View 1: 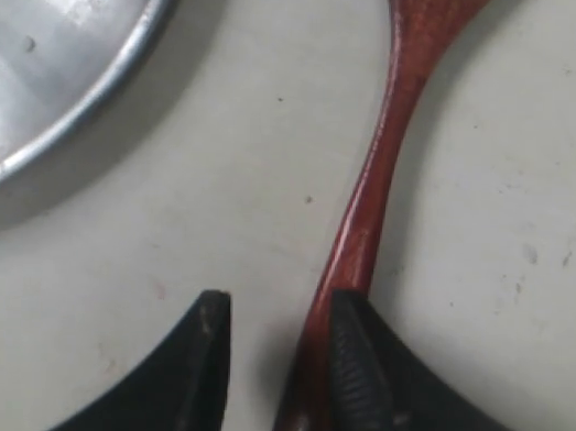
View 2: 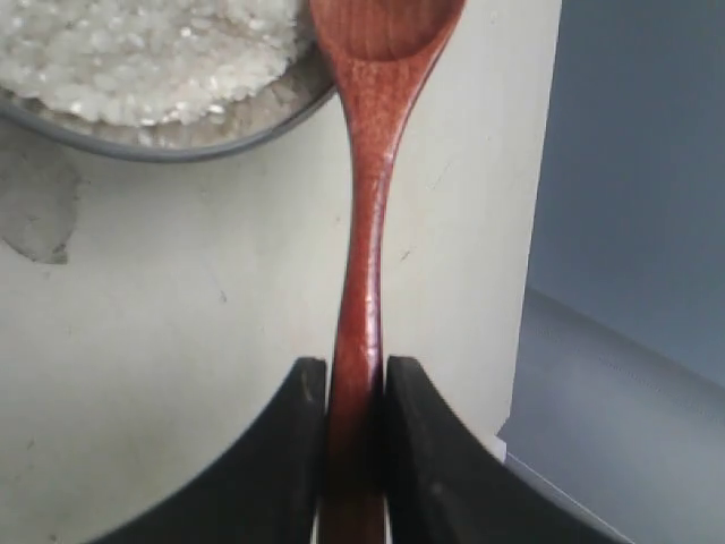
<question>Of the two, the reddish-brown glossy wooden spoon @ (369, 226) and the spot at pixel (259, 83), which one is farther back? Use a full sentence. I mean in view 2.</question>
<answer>Checking the reddish-brown glossy wooden spoon @ (369, 226) against the spot at pixel (259, 83), the farther from the camera turns out to be the spot at pixel (259, 83).</answer>
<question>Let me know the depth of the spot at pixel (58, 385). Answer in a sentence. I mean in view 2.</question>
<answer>The distance from the camera to the spot at pixel (58, 385) comes out to 20.4 cm.</answer>
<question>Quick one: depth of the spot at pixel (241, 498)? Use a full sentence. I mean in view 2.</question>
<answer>The image puts the spot at pixel (241, 498) at a depth of 6.7 cm.</answer>
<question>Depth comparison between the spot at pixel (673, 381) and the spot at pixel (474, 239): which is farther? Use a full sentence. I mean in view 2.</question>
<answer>Out of the spot at pixel (673, 381) and the spot at pixel (474, 239), the one further from the camera is the spot at pixel (673, 381).</answer>
